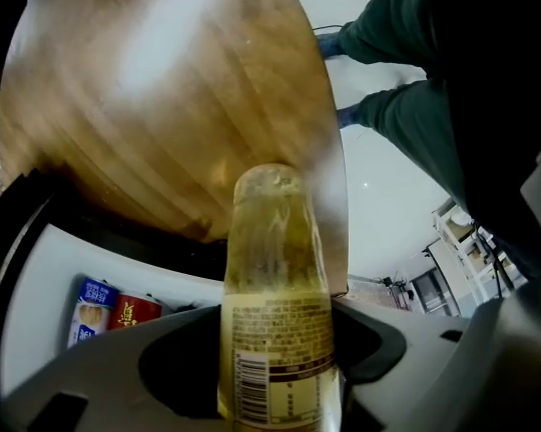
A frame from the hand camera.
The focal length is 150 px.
1. Please report the distance between the lens and the yellow drink bottle @ (275, 261). [cm]
8.6 centimetres
2. Pixel (291, 233) nearer to the lens than pixel (361, 187)? True or false?
true
3. Please determine how far apart the yellow drink bottle @ (275, 261) and pixel (310, 348) are. [cm]
5.3 centimetres
4. How much farther than pixel (310, 348) is pixel (231, 293) from the camera (cm)?
2.1 centimetres
5. How far is pixel (365, 154) beyond pixel (279, 268) as seen from the camera (cm)?
79.2 centimetres
